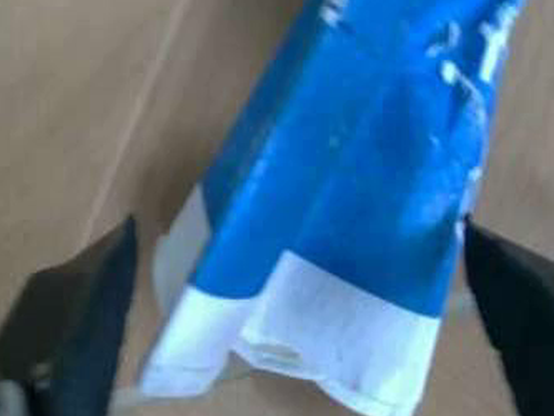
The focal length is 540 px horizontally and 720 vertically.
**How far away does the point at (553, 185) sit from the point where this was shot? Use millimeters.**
165 millimetres

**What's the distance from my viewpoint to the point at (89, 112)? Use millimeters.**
193 millimetres

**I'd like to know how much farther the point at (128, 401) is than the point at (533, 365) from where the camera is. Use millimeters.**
75 millimetres

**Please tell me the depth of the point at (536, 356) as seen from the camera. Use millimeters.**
107 millimetres

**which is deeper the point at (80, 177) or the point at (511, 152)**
the point at (80, 177)

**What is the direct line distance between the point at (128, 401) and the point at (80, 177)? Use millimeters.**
63 millimetres

